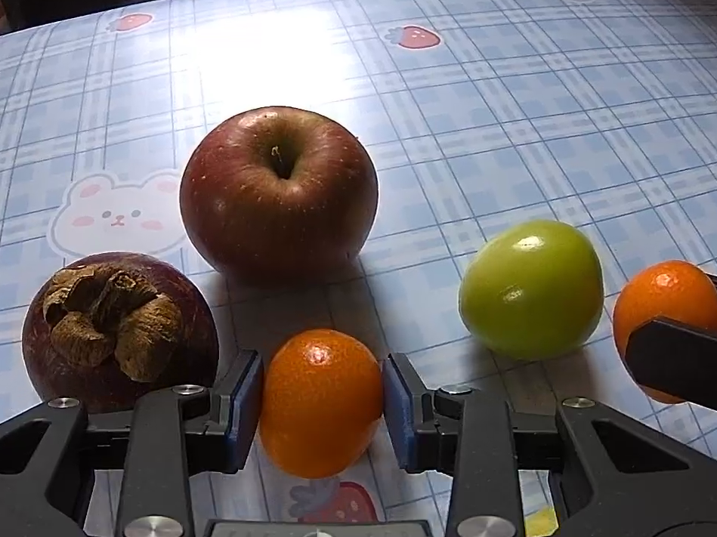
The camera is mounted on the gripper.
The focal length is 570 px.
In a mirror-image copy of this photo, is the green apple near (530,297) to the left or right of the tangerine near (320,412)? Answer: left
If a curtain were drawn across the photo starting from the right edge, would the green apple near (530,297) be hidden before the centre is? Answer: yes
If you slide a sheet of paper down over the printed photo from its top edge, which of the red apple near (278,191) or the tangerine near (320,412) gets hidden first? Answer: the red apple
